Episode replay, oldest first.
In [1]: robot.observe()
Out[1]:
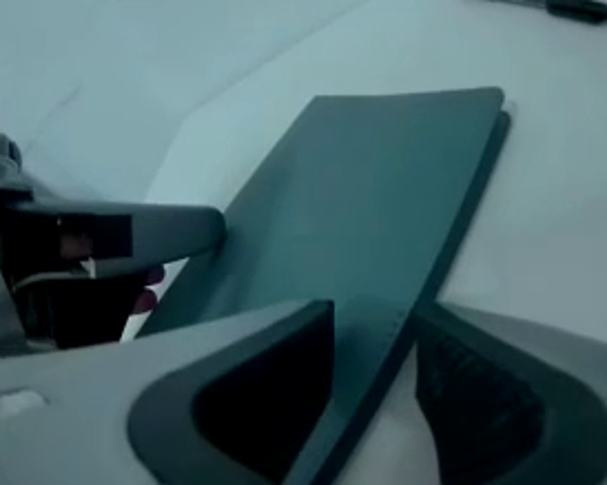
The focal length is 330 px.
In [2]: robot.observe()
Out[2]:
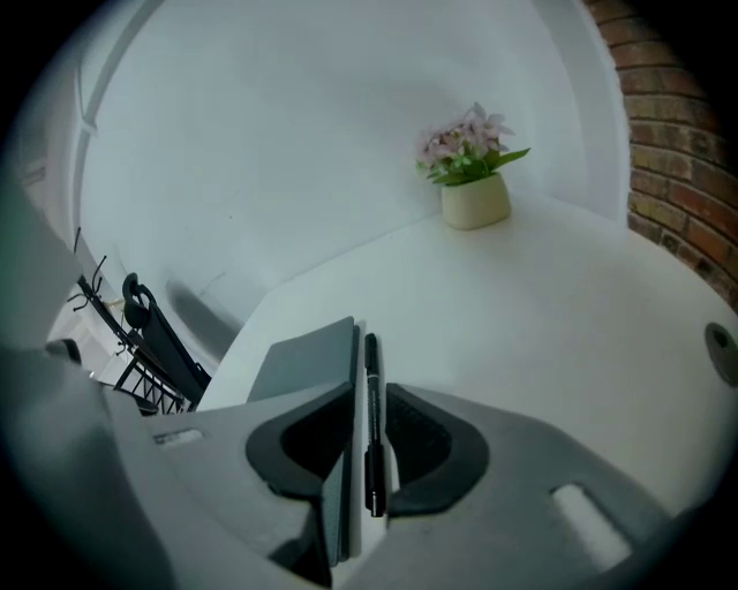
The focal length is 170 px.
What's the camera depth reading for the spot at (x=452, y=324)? 16.0 centimeters.
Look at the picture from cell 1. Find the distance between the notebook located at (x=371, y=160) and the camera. 16.0 centimeters.
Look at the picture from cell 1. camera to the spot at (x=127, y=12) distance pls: 36.3 centimeters.
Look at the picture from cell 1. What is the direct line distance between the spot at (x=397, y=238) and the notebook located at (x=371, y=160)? 4.4 centimeters.
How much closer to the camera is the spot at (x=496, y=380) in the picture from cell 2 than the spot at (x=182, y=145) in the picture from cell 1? 31.2 centimeters.
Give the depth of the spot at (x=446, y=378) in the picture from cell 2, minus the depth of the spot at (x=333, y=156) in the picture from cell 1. -5.5 centimeters.
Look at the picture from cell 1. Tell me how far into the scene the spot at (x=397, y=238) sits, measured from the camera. 13.9 centimeters.
